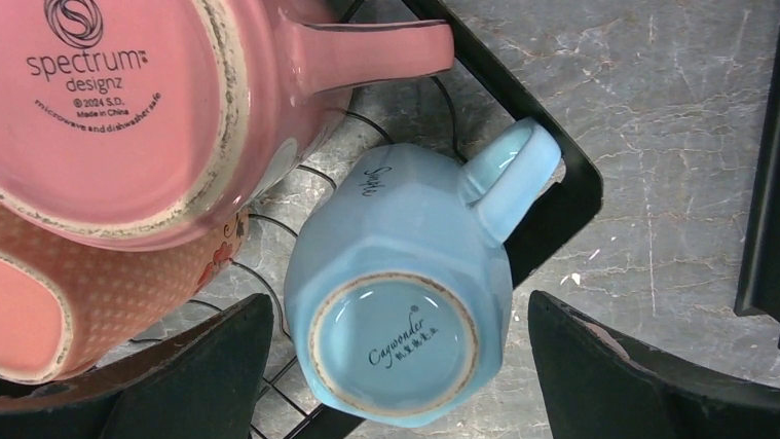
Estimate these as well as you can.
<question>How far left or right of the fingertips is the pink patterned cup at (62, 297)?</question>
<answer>0.100 m left.</answer>
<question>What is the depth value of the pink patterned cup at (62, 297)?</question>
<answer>0.131 m.</answer>
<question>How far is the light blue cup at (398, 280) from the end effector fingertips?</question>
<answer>0.036 m.</answer>
